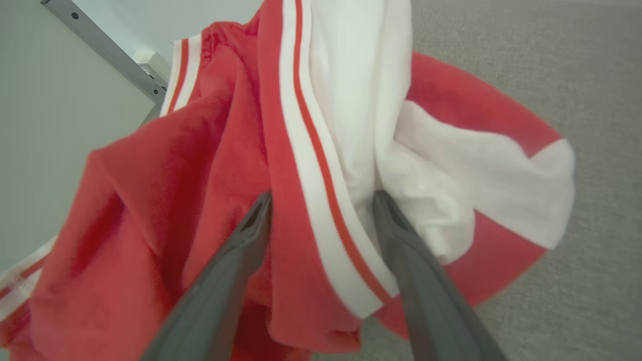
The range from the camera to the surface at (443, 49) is 19 centimeters.
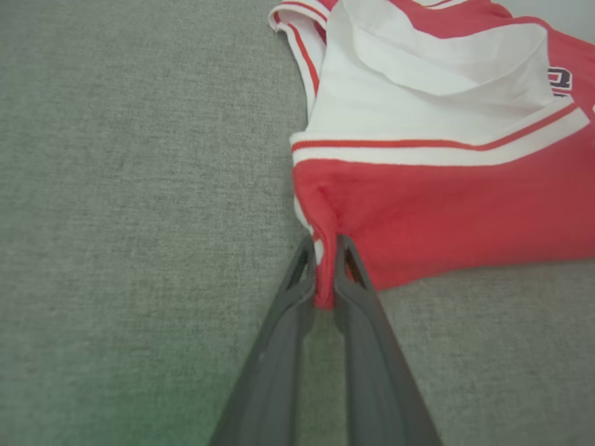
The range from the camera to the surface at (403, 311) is 11 centimeters.
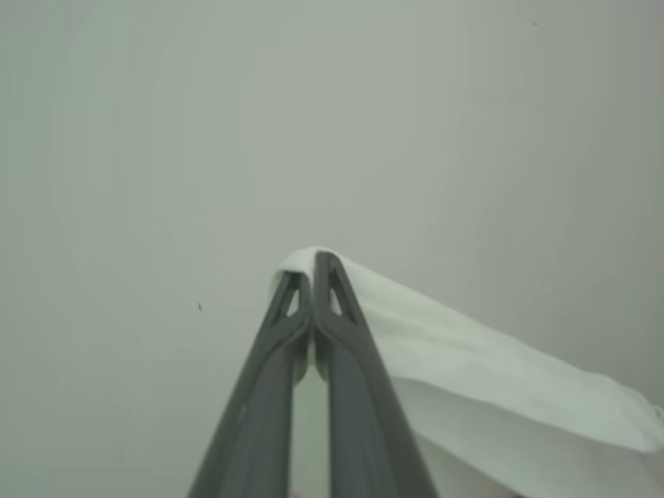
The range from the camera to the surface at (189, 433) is 44 centimeters.
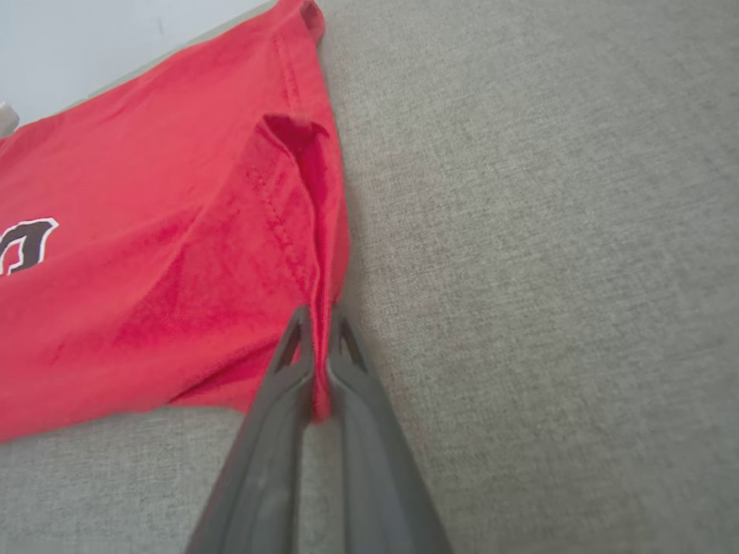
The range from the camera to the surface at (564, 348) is 10 centimeters.
